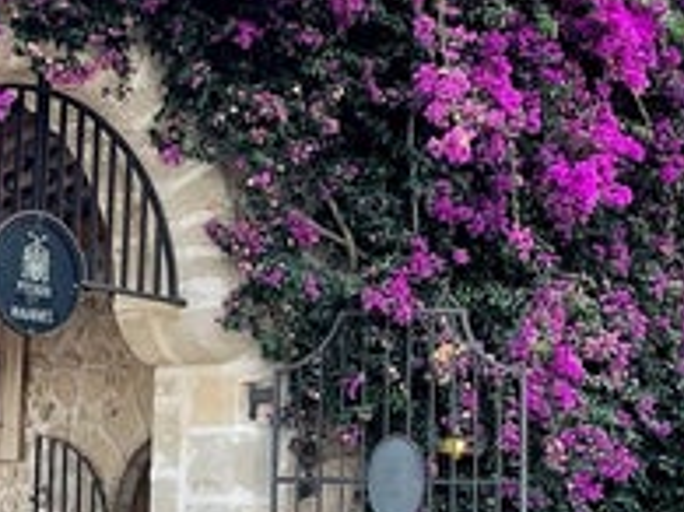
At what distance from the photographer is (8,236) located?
7212mm

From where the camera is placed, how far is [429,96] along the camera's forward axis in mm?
7564

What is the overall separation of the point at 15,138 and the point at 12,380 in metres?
3.12

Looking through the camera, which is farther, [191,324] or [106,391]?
[106,391]

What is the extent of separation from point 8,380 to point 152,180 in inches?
143

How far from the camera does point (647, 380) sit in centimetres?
862

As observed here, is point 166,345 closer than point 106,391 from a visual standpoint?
Yes

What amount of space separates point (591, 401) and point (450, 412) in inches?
33.1

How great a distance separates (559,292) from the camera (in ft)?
26.5

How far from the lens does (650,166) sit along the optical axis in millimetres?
8730

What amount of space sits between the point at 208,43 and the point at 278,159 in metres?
0.48

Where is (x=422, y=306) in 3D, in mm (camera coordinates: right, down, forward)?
(274, 175, 7712)

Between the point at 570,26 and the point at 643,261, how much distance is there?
1054mm

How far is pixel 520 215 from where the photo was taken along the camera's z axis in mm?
8113

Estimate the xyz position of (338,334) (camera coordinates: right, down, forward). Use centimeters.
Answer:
(-1, 28, 783)

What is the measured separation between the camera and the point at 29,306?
731cm

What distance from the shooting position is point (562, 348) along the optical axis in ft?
26.0

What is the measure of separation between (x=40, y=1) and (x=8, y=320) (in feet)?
3.46

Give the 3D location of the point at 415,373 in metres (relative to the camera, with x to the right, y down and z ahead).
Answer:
(0.26, 0.41, 7.90)

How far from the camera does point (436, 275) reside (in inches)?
311
